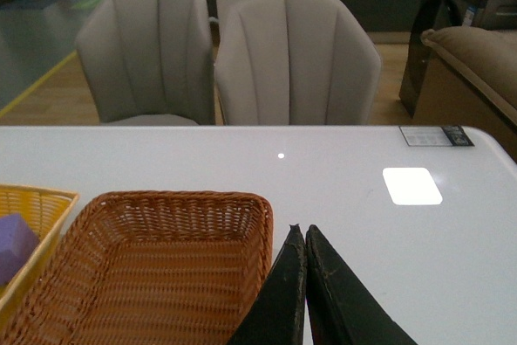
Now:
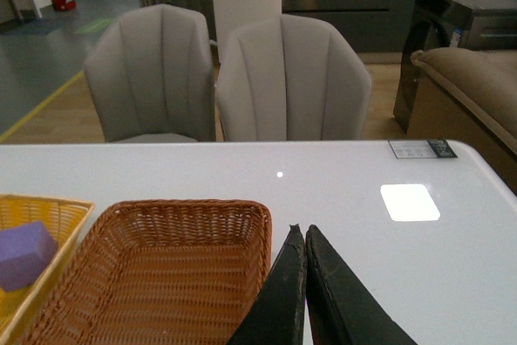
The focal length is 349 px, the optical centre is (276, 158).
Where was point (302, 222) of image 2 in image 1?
[303, 218]
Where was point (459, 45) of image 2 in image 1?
[472, 24]
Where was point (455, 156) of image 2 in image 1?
[472, 145]
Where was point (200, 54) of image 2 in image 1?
[198, 31]
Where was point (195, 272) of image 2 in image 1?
[188, 272]
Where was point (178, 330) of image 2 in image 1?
[168, 338]
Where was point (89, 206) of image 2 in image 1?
[73, 197]
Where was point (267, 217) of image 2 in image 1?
[268, 212]
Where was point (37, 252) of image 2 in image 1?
[12, 249]
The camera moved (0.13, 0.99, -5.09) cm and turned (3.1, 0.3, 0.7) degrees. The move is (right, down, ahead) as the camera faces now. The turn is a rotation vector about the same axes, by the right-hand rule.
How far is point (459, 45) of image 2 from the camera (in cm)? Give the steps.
Match in image 1: (472, 24)
Lens distortion: small
Without the rotation = (472, 24) rotated by (-3.1, -0.3, -0.7) degrees = (464, 43)
Parallax in x = 464 - 459 = 5 px, too small to triangulate
Estimated depth ≈ 160.7 cm
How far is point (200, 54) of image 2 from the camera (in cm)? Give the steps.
Match in image 1: (198, 31)
Lens distortion: small
Without the rotation = (198, 31) rotated by (-3.1, -0.3, -0.7) degrees = (196, 53)
Parallax in x = 196 - 200 = -4 px, too small to triangulate
Estimated depth ≈ 111.1 cm
